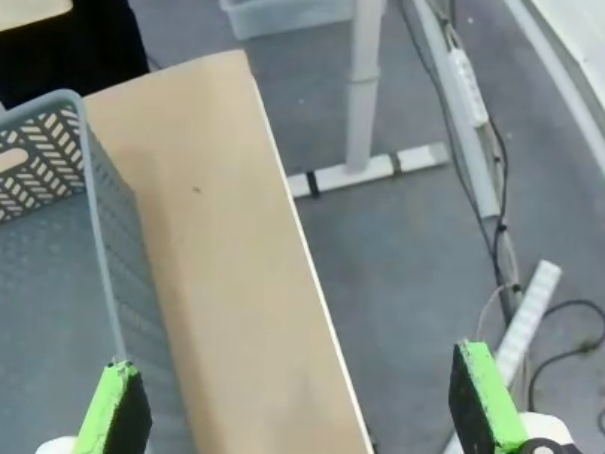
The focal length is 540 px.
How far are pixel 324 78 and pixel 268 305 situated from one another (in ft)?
4.141

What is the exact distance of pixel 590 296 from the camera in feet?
4.155

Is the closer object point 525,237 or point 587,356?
point 587,356

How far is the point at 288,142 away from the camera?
4.903 feet

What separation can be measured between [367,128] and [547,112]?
65.1 centimetres

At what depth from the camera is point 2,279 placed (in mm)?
434

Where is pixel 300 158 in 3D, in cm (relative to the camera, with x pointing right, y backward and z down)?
(-0.6, -147.1, -18.6)

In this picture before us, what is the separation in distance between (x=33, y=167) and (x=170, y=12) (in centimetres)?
149.3

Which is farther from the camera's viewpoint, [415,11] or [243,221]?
[415,11]

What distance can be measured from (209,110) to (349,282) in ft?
2.990

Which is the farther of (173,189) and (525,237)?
(525,237)

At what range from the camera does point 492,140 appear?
1437 mm

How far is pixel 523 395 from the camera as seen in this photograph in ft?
3.916

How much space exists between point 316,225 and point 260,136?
0.935 metres

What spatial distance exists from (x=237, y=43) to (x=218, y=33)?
0.277 ft

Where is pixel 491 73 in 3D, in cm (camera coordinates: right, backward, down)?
(56.8, -153.6, -46.9)

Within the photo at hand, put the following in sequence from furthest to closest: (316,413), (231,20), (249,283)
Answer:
(231,20), (249,283), (316,413)

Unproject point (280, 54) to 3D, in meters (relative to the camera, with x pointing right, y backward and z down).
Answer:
(-0.067, -1.612, -0.531)

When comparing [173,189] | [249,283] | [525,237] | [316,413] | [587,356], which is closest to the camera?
[316,413]

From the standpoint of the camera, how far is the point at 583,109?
1.462 meters

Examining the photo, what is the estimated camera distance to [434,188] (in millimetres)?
1412

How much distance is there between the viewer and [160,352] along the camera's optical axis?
0.366 m

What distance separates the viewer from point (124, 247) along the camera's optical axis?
357 mm
